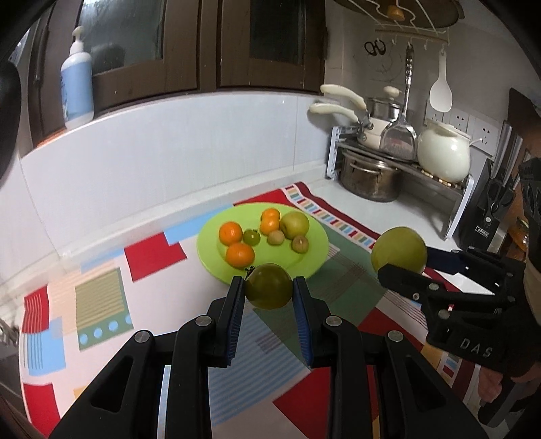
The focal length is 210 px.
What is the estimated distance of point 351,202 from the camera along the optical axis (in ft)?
1.65

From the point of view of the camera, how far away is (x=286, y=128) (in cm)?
45.5

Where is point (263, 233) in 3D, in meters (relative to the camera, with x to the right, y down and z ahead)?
(-0.008, 0.008, 0.368)

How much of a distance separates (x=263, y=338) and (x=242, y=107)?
0.40 m

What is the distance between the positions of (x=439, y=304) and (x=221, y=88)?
0.49 meters

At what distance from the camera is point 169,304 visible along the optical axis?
0.25m

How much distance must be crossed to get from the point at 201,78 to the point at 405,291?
473 millimetres

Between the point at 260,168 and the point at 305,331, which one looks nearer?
the point at 305,331

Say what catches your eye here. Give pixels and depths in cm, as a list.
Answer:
- small dark green fruit (268,286): 11.0 cm
- patterned mat (101,297): 24.0 cm

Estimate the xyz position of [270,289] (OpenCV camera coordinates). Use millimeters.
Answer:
(1, 33, 110)

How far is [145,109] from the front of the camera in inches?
9.91

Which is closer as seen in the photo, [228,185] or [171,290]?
[171,290]

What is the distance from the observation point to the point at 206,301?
0.863 feet

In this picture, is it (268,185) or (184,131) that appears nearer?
(184,131)

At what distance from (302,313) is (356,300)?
220 millimetres

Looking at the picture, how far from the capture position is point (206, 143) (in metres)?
0.35

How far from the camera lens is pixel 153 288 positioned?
0.890 ft

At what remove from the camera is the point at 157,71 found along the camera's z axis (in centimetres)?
26.6
